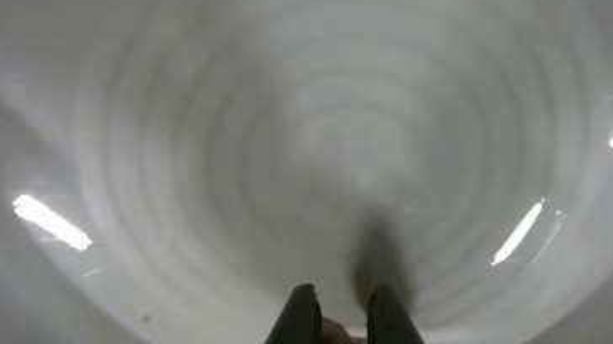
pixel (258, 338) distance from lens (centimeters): 14.3
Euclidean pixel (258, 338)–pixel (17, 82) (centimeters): 8.0
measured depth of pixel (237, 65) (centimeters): 10.8
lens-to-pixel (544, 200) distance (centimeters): 12.2
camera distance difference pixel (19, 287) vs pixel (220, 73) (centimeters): 2.1
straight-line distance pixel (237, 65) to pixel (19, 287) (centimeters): 7.1
